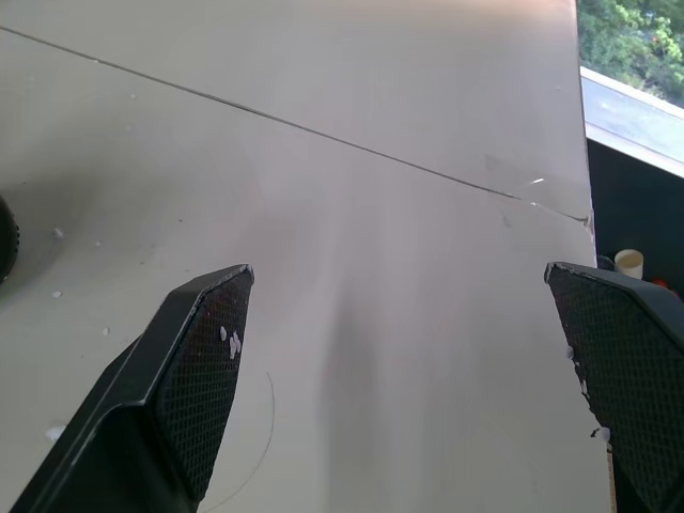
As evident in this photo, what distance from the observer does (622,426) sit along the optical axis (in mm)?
72

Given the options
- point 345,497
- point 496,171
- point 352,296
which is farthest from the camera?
point 496,171

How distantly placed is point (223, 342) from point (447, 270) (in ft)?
0.413

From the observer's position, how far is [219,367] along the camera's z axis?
0.079 meters

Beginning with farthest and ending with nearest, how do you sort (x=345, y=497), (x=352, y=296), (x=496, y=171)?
(x=496, y=171)
(x=352, y=296)
(x=345, y=497)

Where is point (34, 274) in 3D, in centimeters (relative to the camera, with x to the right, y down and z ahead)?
(-10.5, 0.7, 14.5)

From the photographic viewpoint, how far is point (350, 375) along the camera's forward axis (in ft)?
0.498

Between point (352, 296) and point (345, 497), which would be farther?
point (352, 296)

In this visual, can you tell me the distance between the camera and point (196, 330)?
6.8cm

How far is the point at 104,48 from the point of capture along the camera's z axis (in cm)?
20.9

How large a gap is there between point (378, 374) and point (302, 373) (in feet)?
0.093

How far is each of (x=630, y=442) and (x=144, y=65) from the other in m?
0.237

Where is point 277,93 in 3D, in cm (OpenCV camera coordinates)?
(-3.1, -8.5, 22.0)

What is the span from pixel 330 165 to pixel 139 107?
0.092m

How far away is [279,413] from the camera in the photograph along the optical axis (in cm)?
13.9

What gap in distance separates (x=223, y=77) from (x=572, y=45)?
0.279 meters

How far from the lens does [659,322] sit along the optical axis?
65 mm

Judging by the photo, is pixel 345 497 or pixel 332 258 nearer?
pixel 345 497

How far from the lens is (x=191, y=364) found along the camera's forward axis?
6.7 centimetres

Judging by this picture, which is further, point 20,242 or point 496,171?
point 496,171

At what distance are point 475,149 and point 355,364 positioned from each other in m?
0.148

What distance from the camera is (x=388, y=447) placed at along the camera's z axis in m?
0.142

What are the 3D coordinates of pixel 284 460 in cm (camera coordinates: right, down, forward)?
(-1.6, 6.4, 13.1)
